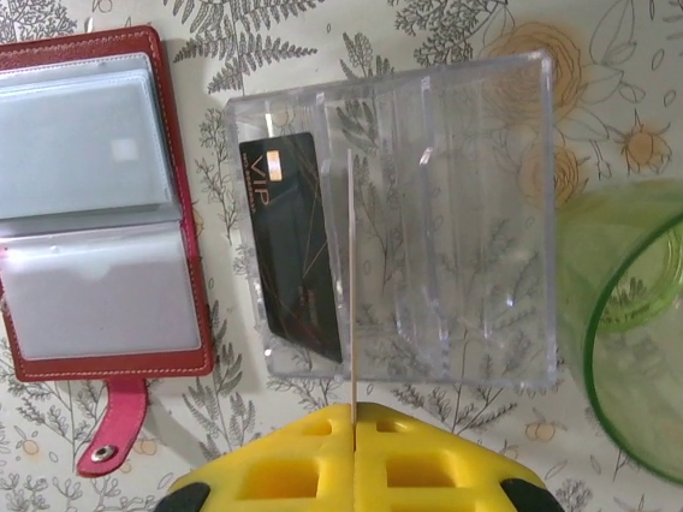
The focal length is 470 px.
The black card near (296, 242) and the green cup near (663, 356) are 167 millimetres apart.
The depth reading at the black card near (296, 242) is 174 millimetres.
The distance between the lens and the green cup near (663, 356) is 202 millimetres.
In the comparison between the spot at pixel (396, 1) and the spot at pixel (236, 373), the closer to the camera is the spot at pixel (396, 1).
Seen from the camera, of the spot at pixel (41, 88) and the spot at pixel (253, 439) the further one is the spot at pixel (253, 439).
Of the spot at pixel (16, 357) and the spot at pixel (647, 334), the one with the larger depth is the spot at pixel (16, 357).
